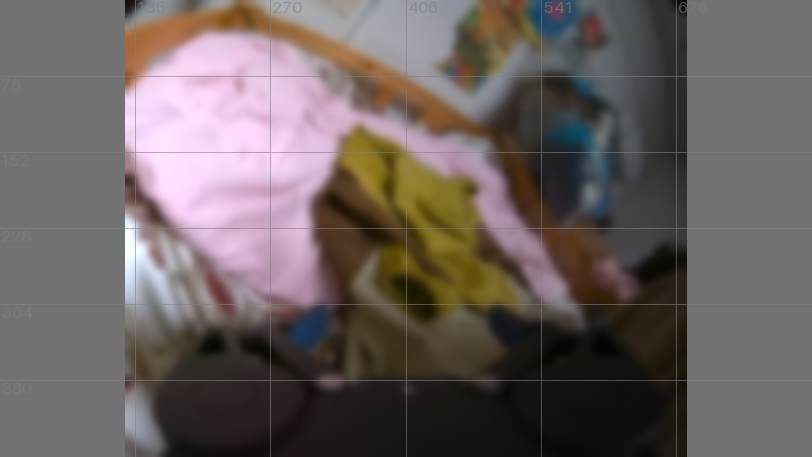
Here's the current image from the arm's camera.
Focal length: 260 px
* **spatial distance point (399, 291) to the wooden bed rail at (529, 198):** 738mm.
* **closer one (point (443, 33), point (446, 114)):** Point (443, 33).
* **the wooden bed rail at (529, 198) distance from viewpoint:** 877mm.
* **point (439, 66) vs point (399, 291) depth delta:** 435mm.
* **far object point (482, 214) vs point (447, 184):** Point (482, 214).
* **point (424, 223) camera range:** 504mm.
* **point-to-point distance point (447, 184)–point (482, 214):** 169mm.
